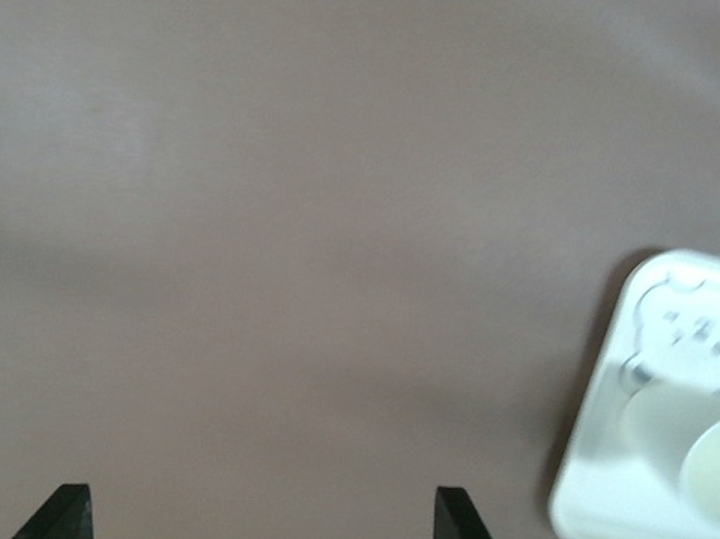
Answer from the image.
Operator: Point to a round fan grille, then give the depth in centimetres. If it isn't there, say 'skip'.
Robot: skip
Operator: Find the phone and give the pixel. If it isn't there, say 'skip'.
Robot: skip
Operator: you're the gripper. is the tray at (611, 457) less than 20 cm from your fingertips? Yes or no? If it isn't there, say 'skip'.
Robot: no
